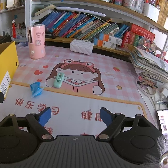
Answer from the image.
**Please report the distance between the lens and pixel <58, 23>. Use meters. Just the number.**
0.543

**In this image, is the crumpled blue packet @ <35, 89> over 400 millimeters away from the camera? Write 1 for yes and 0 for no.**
0

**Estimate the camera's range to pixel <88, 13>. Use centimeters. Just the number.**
47.9

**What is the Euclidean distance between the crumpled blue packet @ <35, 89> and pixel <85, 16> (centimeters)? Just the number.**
53.2

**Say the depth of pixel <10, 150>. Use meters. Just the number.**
0.033

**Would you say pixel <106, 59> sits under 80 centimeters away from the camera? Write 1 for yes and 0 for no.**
1

